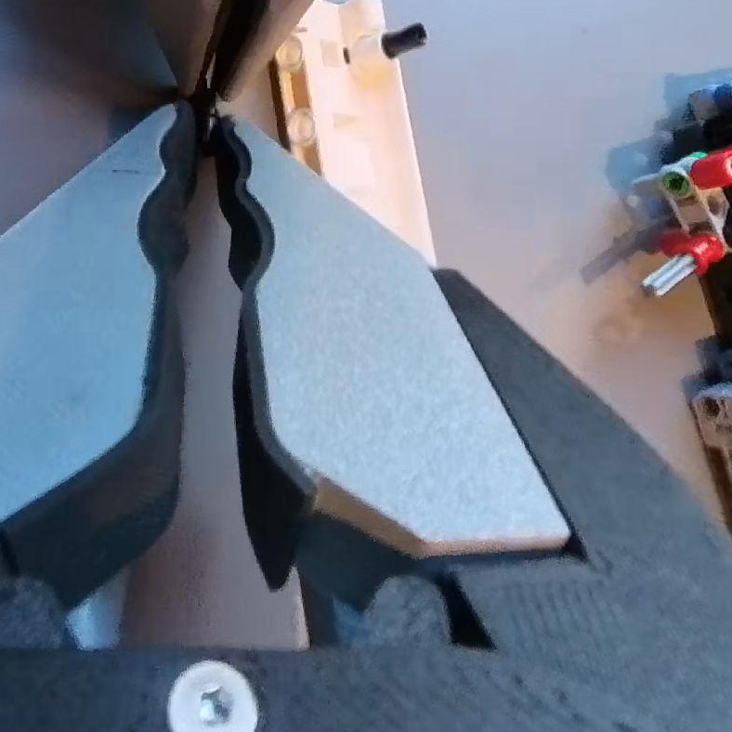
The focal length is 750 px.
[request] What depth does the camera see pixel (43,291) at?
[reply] 8.6 centimetres
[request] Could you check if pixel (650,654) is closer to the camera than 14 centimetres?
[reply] yes
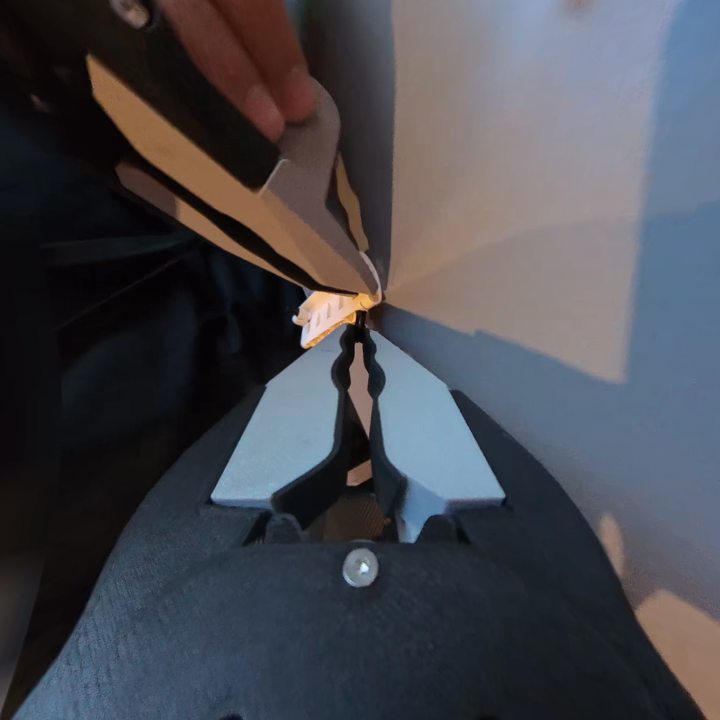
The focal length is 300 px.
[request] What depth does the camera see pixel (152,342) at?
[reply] 23.4 centimetres
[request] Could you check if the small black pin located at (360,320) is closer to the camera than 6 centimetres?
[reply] no
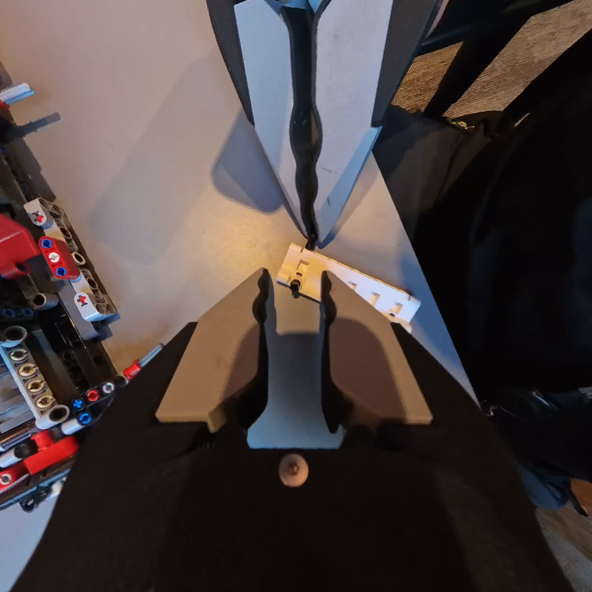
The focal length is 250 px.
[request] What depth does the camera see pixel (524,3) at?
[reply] 19.7 centimetres
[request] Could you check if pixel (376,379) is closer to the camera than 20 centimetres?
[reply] yes
